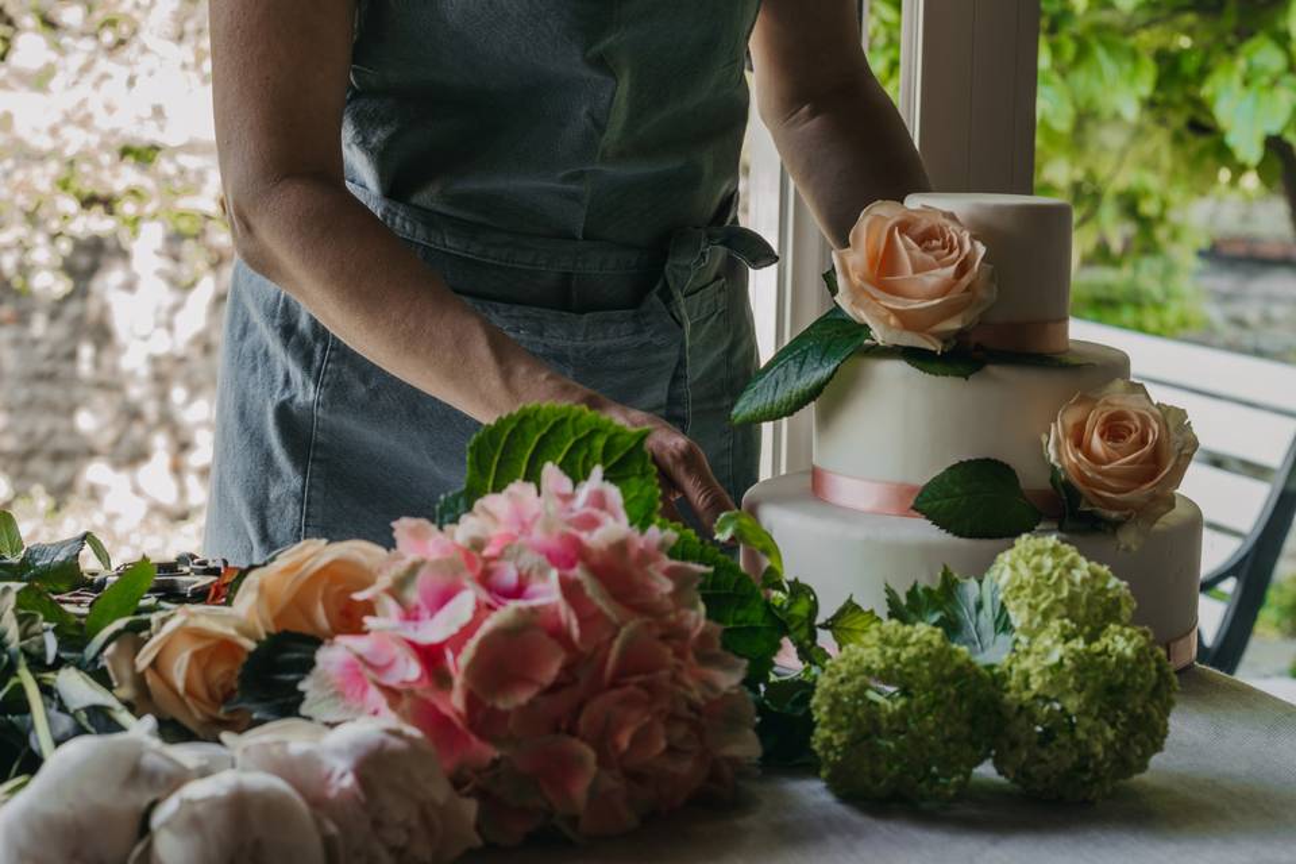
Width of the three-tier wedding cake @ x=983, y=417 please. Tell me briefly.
Somewhere near 0.21 metres.
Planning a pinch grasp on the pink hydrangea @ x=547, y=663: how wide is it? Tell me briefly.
It's about 0.18 metres across.
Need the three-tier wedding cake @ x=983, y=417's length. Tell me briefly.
Roughly 0.30 metres at its longest.
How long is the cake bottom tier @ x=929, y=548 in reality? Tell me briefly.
Roughly 0.26 metres.
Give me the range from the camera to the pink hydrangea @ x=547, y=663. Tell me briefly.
Depth: 1.03 metres.
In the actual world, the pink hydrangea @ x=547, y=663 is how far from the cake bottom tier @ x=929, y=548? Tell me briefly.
Roughly 0.36 metres in a straight line.
